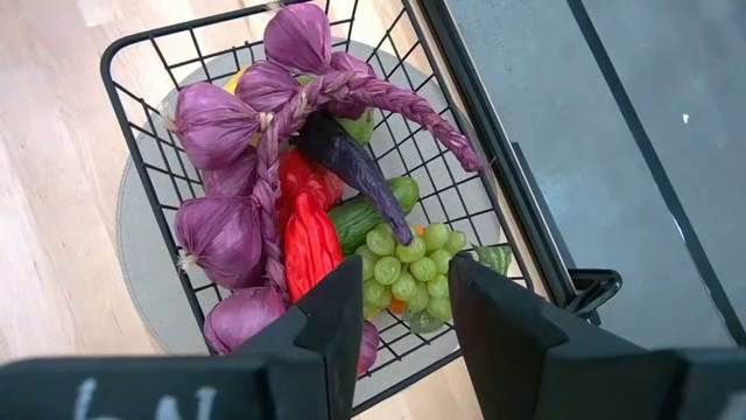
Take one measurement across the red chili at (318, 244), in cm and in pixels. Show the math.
True size ≈ 3.6 cm
Endpoints: (285, 247), (338, 243)
Size in pixels = sqrt((338 - 285)^2 + (247 - 243)^2) = 53 px
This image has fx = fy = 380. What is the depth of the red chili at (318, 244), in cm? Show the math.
Depth = focal length * true size / size in pixels = 380 * 3.6 / 53 = 25.8 cm
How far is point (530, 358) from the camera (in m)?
0.063
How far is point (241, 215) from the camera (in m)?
0.214
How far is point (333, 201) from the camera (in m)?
0.320
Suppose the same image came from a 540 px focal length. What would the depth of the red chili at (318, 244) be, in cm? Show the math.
Depth = focal length * true size / size in pixels = 540 * 3.6 / 53 = 36.7 cm
